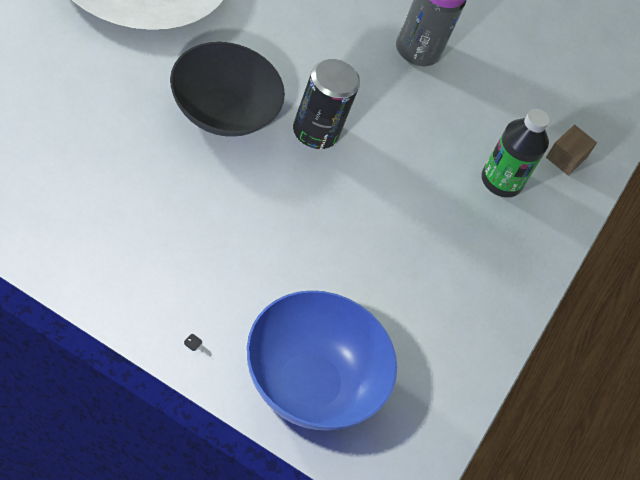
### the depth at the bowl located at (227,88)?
Roughly 6.3 feet

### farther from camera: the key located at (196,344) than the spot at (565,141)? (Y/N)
N

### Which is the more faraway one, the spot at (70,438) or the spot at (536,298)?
The spot at (536,298)

